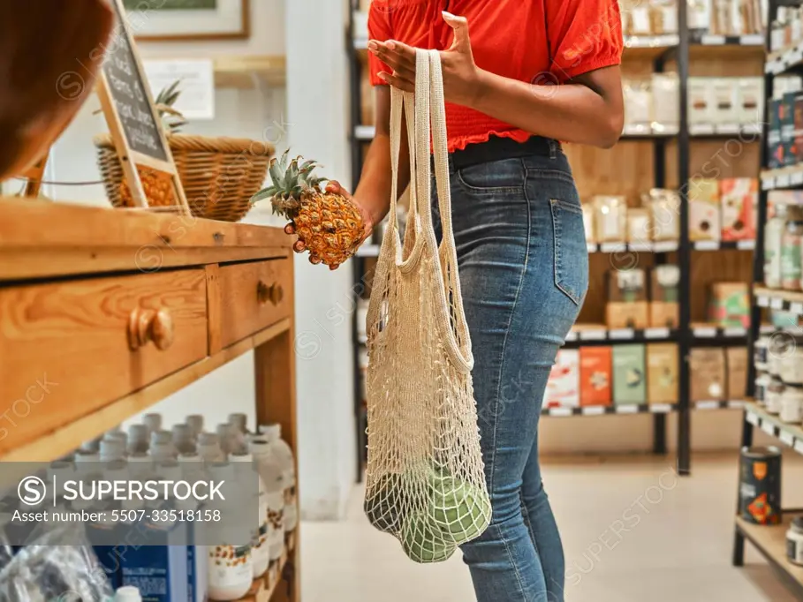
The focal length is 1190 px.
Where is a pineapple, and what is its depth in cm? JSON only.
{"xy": [313, 212], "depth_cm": 167.8}
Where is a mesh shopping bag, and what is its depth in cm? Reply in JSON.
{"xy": [422, 353], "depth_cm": 163.7}
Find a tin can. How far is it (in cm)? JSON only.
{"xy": [761, 485], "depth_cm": 289.4}
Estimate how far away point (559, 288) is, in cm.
170.7
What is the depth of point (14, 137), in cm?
117.2
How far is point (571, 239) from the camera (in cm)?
173.6
